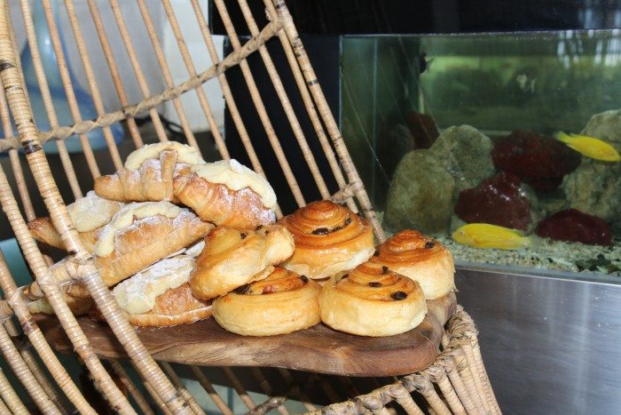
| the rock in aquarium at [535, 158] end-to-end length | 12.7 centimetres |
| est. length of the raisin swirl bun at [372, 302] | 9.0 centimetres |
